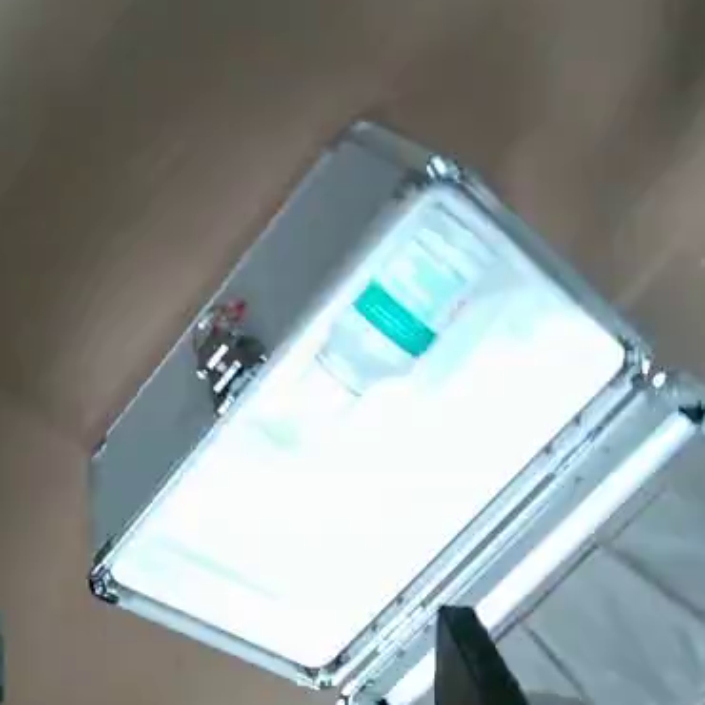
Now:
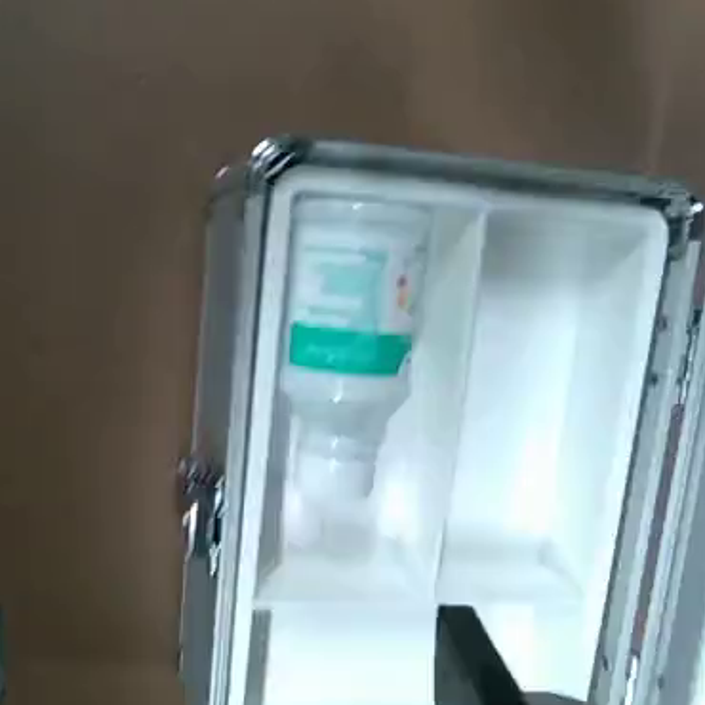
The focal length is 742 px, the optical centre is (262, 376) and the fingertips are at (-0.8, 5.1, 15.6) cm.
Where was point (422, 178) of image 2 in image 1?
[510, 239]
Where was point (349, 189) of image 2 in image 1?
[468, 219]
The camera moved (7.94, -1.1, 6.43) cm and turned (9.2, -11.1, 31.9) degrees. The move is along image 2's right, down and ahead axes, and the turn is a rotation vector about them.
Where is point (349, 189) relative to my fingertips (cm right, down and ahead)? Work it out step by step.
In image 1: (468, 219)
Lens distortion: small
Without the rotation = (468, 219) rotated by (-9.2, 11.1, -31.9) degrees = (528, 202)
Disparity in x = 528 − 349 = 179 px
Pixels from centre = 528 − 262 = 266 px
Depth = (focal length × move right − pixels from centre × move ahead) ÷ disparity = (742 × 7.94 − 266 × 6.43) ÷ 179 = (5891.48 − 1710.38) ÷ 179 = 4181.1 ÷ 179 = 23.4 cm
Right of the camera = (x − centre x) × depth ÷ focal length = (349 − 262) × 23.4 ÷ 742 = 2.7 cm
Down from the camera = (y − centre y) × depth ÷ focal length = (189 − 376) × 23.4 ÷ 742 = -5.9 cm
Offset = (right, down, depth) − fingertips = (2.7, -5.9, 23.4) − (-0.8, 5.1, 15.6) = (3.5, -11.0, 7.8) cm
Would the fingertips close on that exact spot? no
